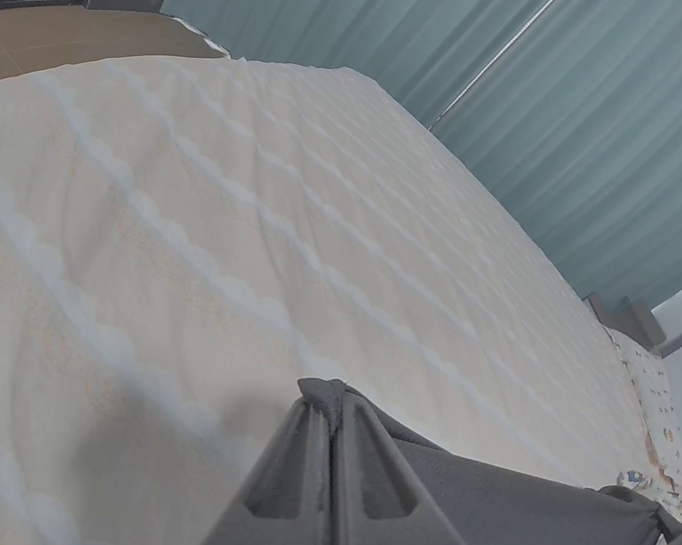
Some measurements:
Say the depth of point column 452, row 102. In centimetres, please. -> 120.8
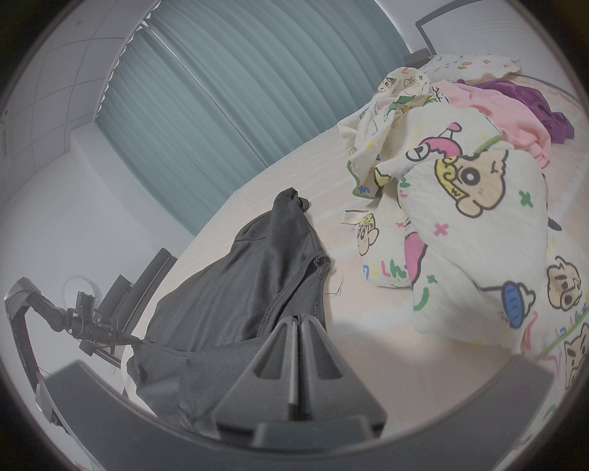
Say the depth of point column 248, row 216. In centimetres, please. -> 46.1
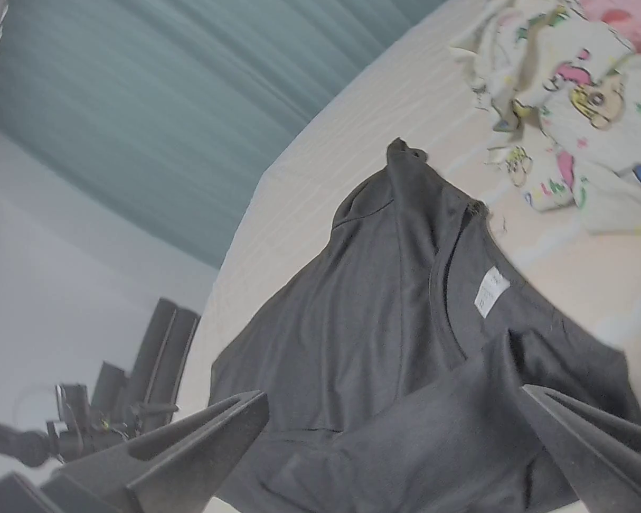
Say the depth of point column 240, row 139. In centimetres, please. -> 172.5
